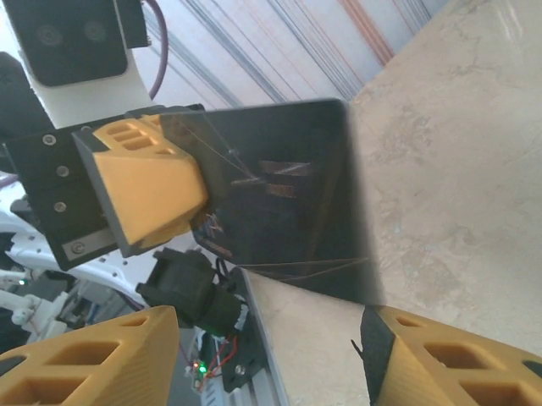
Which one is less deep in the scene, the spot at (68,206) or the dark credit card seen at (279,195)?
The dark credit card seen at (279,195)

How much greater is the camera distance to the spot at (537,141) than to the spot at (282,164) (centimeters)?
~25.2 centimeters

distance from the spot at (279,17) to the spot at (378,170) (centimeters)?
~36.5 centimeters

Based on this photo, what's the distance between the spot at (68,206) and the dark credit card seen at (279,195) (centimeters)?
~12.2 centimeters

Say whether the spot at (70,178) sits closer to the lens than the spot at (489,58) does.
Yes

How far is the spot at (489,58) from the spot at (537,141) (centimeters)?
~18.6 centimeters

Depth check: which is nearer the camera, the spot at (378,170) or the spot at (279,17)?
The spot at (378,170)

